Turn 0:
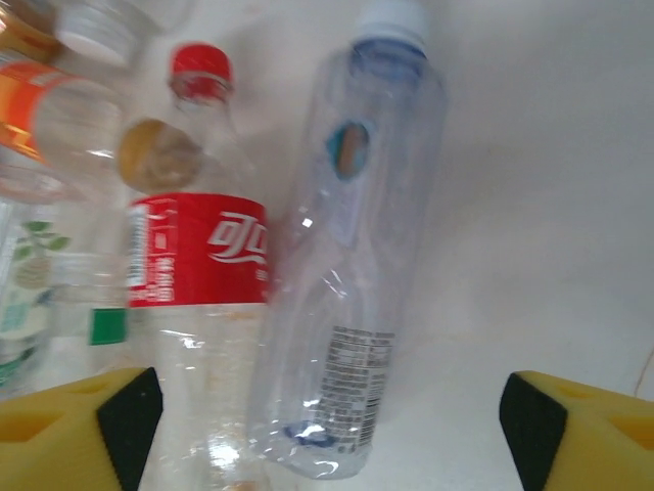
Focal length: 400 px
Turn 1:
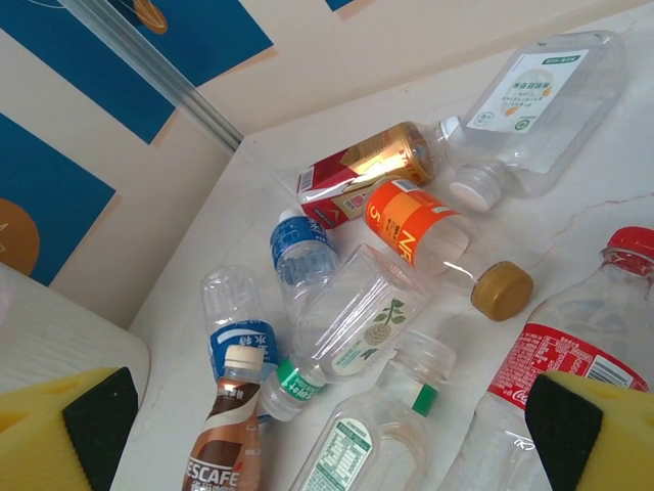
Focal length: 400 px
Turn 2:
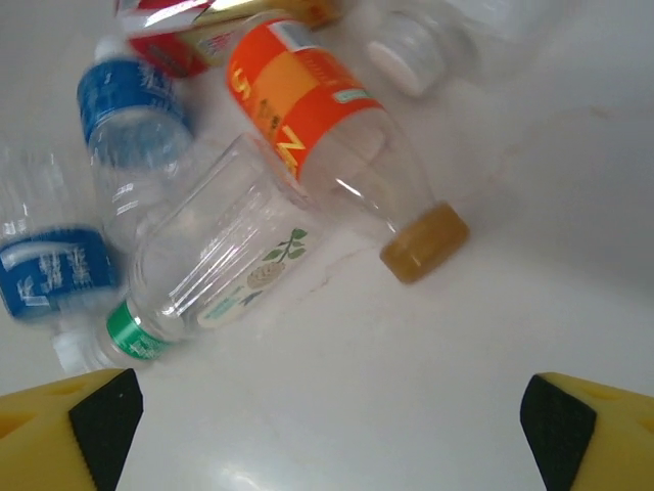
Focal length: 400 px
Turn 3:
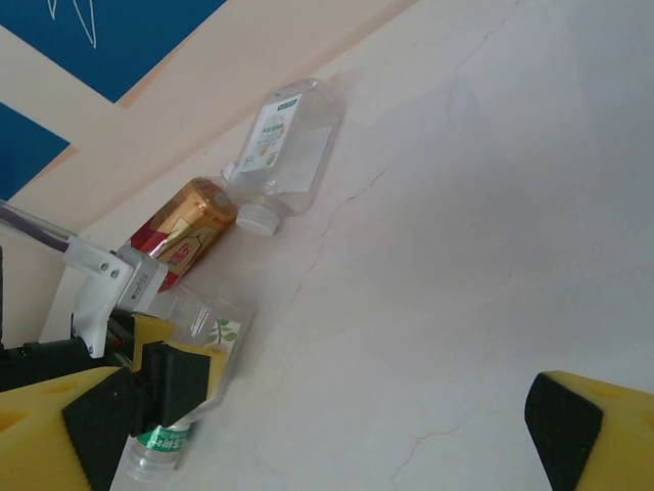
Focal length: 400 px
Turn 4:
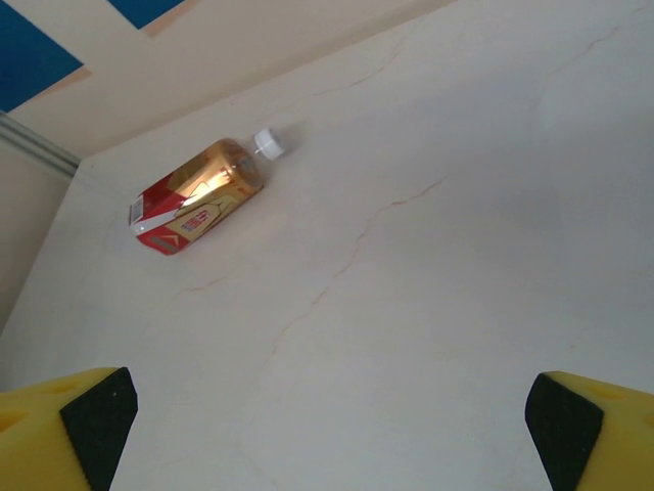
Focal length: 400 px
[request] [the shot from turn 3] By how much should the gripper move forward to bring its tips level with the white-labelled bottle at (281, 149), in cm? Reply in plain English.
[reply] The approach-axis offset between the TCP and the white-labelled bottle at (281, 149) is 31.6 cm.
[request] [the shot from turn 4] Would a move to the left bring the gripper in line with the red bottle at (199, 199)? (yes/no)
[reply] yes
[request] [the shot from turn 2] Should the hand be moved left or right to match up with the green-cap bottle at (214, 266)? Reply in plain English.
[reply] With respect to the fingers, the green-cap bottle at (214, 266) is located on the left.
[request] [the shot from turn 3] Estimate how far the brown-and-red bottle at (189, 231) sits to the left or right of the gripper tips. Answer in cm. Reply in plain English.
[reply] Lining my fingers up with the brown-and-red bottle at (189, 231) takes a sideways move of 15.3 cm left.
